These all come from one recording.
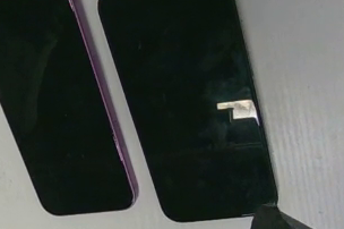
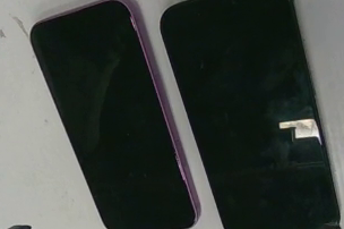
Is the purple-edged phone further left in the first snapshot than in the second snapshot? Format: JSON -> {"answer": "yes"}
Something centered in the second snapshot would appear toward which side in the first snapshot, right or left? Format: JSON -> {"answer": "left"}
